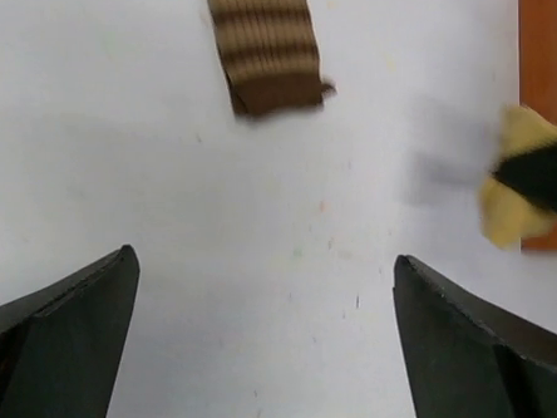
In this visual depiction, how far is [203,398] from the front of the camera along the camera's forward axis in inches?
11.64

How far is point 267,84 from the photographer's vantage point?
31.3 centimetres

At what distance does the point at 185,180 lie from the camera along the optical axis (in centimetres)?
29.2

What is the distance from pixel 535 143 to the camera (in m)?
0.297

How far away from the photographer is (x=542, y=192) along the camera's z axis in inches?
11.24

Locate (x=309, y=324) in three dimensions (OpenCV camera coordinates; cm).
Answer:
(2.1, 8.0, 34.2)

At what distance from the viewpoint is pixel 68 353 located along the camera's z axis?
0.103 metres

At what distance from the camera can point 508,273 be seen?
485mm

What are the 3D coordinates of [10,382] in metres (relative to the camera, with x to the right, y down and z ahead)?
(-0.045, 0.029, 0.082)

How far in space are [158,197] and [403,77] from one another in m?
0.235

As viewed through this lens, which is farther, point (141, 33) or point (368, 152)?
point (368, 152)

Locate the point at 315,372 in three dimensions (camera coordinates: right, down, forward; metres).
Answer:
(0.026, 0.114, 0.344)

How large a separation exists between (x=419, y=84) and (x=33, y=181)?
0.310 metres

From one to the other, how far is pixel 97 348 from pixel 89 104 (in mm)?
179

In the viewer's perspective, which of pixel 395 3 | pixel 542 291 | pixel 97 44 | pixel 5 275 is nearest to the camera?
pixel 5 275

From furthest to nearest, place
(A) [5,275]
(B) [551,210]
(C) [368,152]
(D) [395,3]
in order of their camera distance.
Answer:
(D) [395,3] → (C) [368,152] → (B) [551,210] → (A) [5,275]

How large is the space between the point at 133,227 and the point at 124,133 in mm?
52

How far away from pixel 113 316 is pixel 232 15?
0.230 m

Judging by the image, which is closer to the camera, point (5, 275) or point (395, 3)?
point (5, 275)

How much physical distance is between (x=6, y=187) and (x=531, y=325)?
9.25 inches

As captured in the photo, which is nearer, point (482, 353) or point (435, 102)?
point (482, 353)

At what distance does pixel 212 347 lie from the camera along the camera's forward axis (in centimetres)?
30.0

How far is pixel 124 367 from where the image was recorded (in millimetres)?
269
